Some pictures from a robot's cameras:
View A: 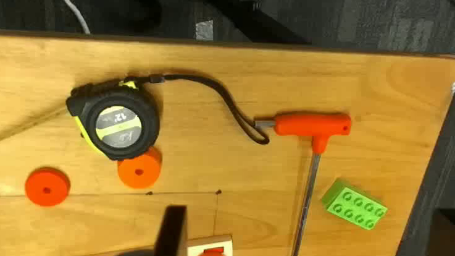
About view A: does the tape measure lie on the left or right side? left
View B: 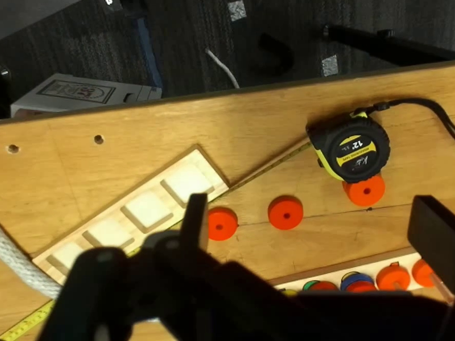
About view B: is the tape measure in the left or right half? right
